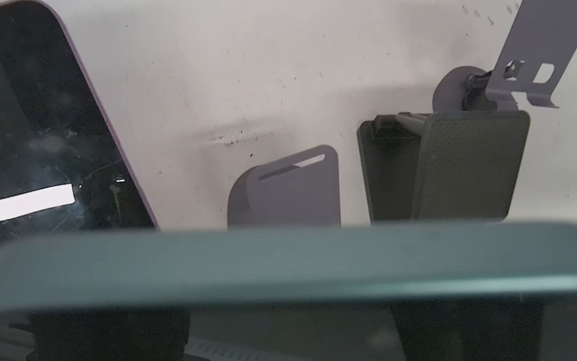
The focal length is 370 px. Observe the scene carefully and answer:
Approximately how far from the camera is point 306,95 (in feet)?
1.12

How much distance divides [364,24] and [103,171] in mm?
290

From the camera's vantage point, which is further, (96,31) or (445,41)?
(445,41)

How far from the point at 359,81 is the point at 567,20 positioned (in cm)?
15.6

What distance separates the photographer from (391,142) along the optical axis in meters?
0.32

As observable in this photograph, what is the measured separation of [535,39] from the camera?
0.935ft

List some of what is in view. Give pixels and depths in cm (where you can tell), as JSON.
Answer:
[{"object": "teal phone", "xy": [295, 267]}, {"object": "empty grey phone stand", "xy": [287, 190], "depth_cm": 23.0}]

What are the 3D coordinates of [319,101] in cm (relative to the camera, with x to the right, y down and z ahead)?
(2.9, -6.4, 34.0)

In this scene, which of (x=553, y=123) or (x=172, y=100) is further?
(x=553, y=123)

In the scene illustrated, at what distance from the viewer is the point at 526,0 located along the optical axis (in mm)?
269

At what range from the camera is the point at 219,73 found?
33.7 cm

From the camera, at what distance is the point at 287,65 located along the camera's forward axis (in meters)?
0.35

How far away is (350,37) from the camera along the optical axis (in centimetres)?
36.9

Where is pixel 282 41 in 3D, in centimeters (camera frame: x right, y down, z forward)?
(-0.3, -11.9, 35.7)

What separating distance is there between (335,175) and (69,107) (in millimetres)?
150

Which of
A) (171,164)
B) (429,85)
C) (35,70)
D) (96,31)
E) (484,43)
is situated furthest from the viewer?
(484,43)

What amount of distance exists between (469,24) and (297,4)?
17.8cm

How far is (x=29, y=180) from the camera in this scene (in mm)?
174
